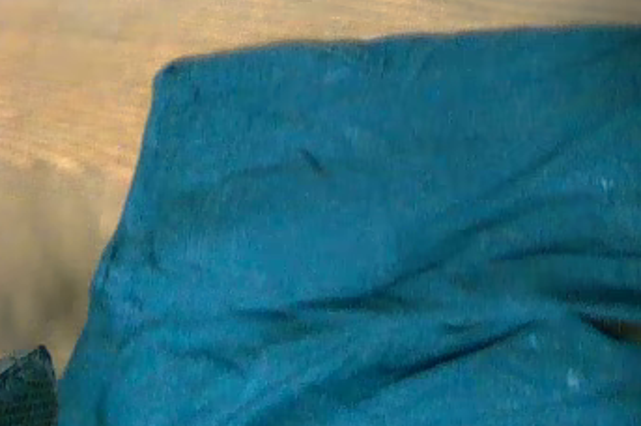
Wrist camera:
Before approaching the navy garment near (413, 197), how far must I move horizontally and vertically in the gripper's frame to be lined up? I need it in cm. You'd move 5.1 cm to the right and 16.3 cm down.
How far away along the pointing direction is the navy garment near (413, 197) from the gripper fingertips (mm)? It's 396 mm.
